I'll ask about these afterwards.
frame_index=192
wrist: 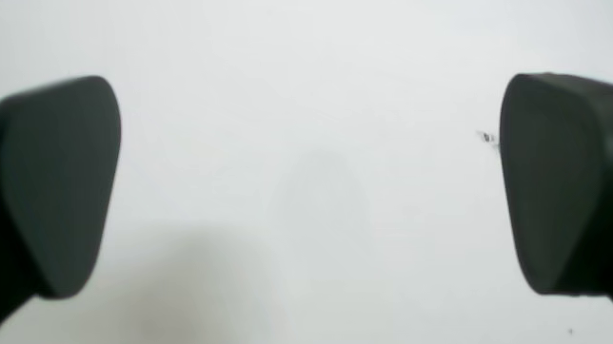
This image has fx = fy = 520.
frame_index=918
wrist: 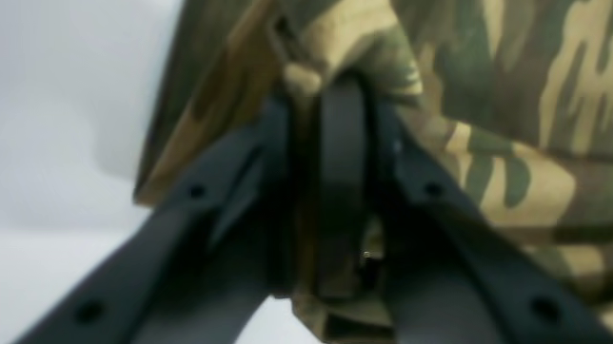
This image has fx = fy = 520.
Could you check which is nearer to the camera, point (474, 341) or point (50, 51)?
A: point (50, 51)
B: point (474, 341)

B

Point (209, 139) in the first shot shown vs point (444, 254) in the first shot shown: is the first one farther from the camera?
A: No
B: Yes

B

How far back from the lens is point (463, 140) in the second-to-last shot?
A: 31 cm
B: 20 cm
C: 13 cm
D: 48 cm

B

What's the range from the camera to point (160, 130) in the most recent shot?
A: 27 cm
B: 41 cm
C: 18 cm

C

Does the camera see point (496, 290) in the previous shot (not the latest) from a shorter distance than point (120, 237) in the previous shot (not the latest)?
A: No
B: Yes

B

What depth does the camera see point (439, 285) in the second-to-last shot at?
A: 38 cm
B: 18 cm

B

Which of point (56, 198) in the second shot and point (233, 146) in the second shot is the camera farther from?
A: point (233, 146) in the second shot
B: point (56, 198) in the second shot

B

